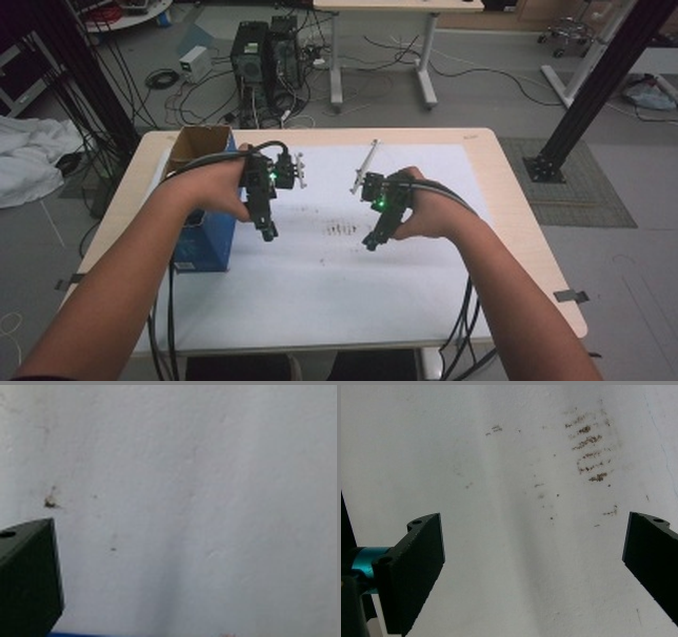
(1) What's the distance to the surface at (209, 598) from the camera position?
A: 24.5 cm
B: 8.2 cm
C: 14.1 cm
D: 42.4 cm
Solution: A
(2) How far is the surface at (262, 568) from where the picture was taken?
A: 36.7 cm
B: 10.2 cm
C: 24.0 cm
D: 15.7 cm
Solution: C
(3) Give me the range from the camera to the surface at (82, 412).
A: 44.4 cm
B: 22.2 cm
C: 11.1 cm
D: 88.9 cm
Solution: B
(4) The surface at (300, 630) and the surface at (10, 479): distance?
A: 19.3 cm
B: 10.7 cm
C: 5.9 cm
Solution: A
